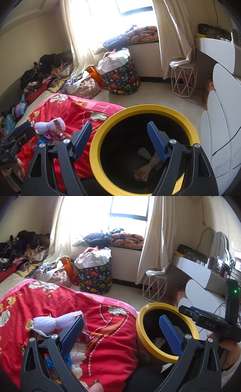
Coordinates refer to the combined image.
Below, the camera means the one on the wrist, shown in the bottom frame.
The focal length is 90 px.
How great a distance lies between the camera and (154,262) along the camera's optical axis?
122.6 centimetres

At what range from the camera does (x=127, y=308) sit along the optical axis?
1.322ft

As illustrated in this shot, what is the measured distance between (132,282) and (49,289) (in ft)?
4.401

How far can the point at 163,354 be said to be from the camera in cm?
17.4

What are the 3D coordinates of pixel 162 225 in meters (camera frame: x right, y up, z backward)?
(0.535, 0.839, -0.849)

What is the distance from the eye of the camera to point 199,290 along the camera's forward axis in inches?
20.18

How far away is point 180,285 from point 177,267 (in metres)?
0.549

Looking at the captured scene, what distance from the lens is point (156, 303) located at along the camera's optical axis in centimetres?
37.7

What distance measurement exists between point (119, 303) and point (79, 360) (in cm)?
28.8

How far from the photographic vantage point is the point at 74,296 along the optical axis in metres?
0.370

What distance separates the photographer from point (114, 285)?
1.571m

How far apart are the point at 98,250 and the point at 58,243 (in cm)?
83.3

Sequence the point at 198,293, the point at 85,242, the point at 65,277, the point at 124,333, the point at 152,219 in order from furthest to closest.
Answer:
the point at 85,242, the point at 65,277, the point at 152,219, the point at 198,293, the point at 124,333

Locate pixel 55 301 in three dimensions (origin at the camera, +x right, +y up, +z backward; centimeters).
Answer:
(-26.6, -3.9, -31.6)

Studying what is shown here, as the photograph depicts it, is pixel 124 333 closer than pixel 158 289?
Yes

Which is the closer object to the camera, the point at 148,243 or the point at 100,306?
the point at 100,306

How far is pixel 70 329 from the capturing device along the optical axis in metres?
0.083
